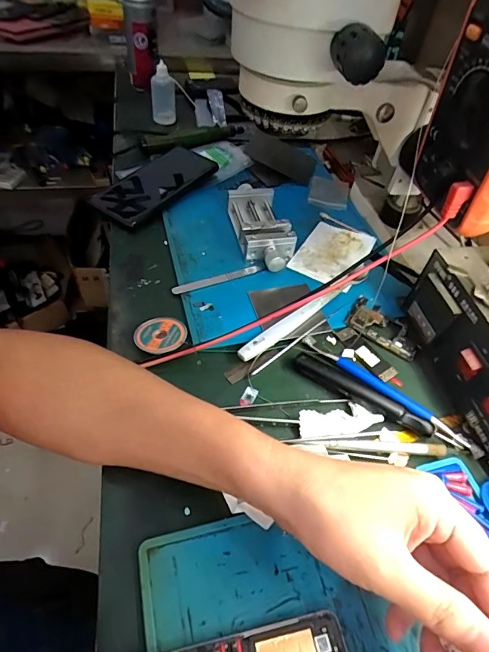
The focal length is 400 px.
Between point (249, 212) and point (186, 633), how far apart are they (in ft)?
1.356

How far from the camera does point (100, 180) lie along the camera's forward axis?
3.018 ft

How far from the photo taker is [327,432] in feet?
1.034

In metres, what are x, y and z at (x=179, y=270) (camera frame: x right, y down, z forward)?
(-0.069, -0.059, 0.424)

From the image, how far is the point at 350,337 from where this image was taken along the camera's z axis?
390 mm

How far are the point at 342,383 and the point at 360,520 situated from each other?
15.3 centimetres

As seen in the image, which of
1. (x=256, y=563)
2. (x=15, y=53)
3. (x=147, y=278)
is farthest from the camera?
(x=15, y=53)

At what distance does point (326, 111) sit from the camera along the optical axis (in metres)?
0.352

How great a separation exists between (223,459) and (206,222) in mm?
325

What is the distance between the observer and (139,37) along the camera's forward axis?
24.61 inches

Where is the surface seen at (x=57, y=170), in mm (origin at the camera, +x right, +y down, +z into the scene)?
(-434, -361, 929)

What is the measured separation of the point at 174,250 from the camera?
44.3 cm

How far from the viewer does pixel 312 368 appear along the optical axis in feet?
1.127

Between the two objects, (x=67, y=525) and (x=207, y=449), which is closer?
(x=207, y=449)

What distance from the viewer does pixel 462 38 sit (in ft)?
0.819

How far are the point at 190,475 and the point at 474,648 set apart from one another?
0.163 m

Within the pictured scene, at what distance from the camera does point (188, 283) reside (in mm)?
409

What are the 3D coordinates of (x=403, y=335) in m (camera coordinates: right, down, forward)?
(0.156, 0.010, 0.392)

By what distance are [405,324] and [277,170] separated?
0.941 ft

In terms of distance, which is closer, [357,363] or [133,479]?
[133,479]

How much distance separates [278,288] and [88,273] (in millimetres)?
934

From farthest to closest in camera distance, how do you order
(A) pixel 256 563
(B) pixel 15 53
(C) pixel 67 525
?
(C) pixel 67 525 > (B) pixel 15 53 > (A) pixel 256 563

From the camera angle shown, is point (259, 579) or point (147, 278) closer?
point (259, 579)
